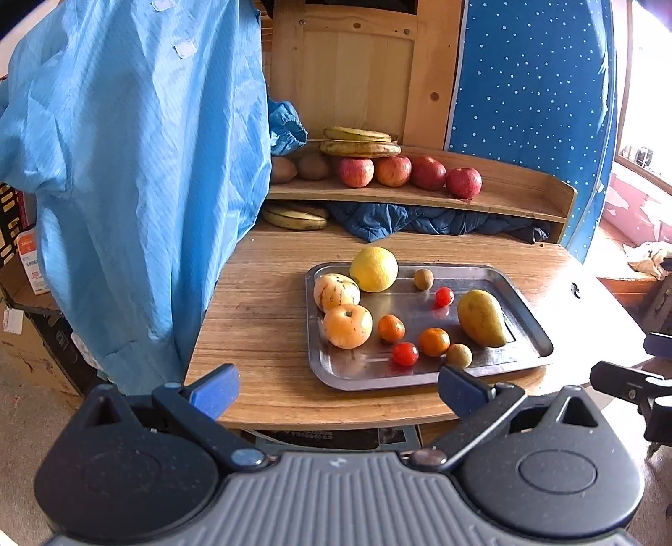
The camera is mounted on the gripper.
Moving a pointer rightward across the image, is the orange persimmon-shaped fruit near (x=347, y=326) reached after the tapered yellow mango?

no

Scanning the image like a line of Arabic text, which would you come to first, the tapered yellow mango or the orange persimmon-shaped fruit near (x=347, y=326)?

the tapered yellow mango

